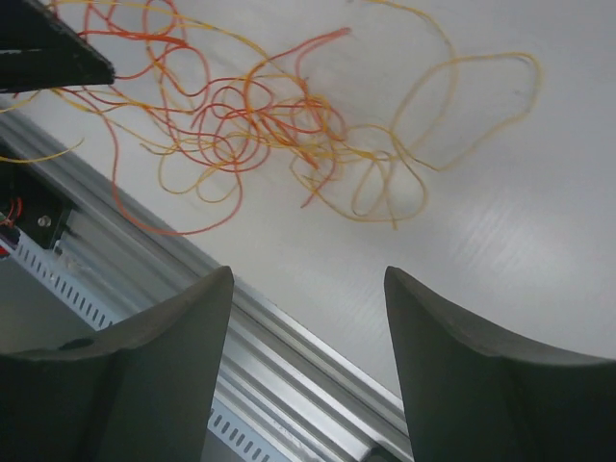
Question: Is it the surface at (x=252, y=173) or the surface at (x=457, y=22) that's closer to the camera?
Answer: the surface at (x=457, y=22)

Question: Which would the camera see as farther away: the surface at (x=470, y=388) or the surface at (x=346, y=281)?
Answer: the surface at (x=346, y=281)

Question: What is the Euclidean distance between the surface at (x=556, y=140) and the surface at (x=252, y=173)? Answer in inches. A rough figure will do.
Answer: approx. 10 in

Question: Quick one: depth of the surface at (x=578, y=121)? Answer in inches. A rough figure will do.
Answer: approx. 11 in

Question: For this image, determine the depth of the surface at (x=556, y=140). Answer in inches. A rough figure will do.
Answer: approx. 11 in

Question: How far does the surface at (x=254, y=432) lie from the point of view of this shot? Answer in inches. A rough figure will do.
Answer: approx. 15 in

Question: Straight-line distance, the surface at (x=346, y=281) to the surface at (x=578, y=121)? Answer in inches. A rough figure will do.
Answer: approx. 8 in

